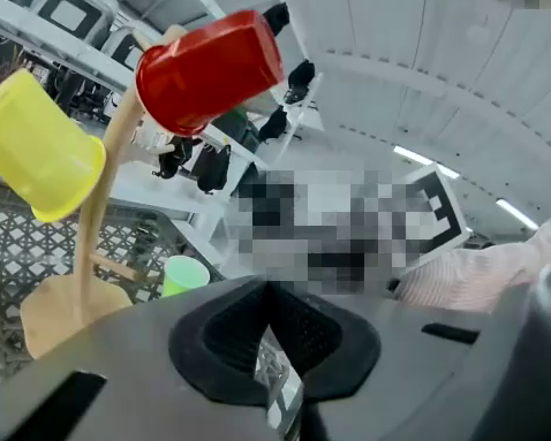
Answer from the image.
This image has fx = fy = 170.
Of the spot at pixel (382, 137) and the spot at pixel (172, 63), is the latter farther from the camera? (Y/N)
N.
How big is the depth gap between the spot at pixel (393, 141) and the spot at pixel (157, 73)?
About 2.824 m.
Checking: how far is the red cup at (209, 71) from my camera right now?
About 0.068 m.
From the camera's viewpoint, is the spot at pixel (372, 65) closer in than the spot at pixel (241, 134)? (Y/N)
N.
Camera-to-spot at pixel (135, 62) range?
About 0.369 m.
